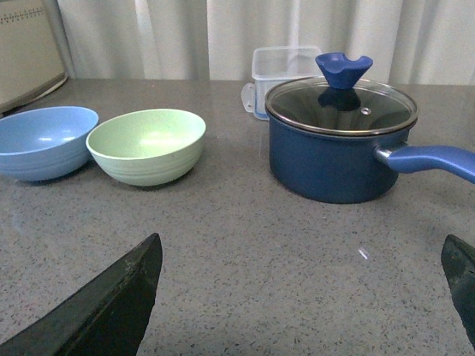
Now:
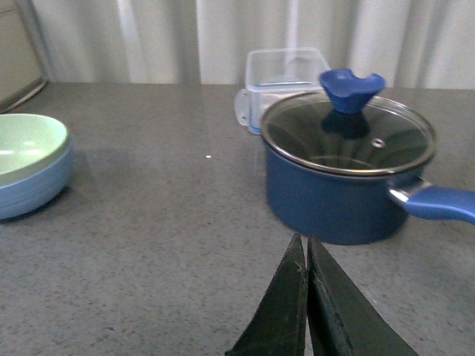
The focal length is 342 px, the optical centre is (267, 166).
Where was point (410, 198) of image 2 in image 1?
[392, 154]
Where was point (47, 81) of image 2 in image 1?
[68, 77]
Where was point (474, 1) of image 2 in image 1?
[461, 2]
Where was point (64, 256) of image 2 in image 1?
[94, 210]
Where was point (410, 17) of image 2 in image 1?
[402, 18]
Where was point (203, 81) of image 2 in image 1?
[211, 77]
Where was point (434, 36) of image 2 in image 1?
[425, 35]
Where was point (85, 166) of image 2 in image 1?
hidden
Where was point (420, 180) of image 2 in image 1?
[403, 143]
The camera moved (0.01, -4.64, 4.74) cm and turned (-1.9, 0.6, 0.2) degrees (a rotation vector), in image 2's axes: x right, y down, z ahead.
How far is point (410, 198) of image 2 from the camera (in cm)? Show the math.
Same point in image 1: (392, 154)
Lens distortion: small
Corrected for the turn = (392, 154) rotated by (1.9, -0.6, -0.2) degrees = (388, 142)
Shift in y = 142 - 198 = -56 px
Pixels from centre = 142 - 166 = -24 px
Depth = (focal length * move down - pixels from centre * move ahead) / shift = (342 * (-4.64) - (-24) * 4.74) / (-56) = (-1586.88 - (-113.76)) / (-56) = -1473.12 / (-56) = 26.3 cm
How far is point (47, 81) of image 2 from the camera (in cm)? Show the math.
Same point in image 1: (68, 77)
Lens distortion: small
Corrected for the turn = (68, 77) rotated by (1.9, -0.6, -0.2) degrees = (61, 65)
Shift in y = 65 - 81 = -16 px
Pixels from centre = 65 - 166 = -101 px
Depth = (focal length * move down - pixels from centre * move ahead) / shift = (342 * (-4.64) - (-101) * 4.74) / (-16) = (-1586.88 - (-478.74)) / (-16) = -1108.14 / (-16) = 69.3 cm
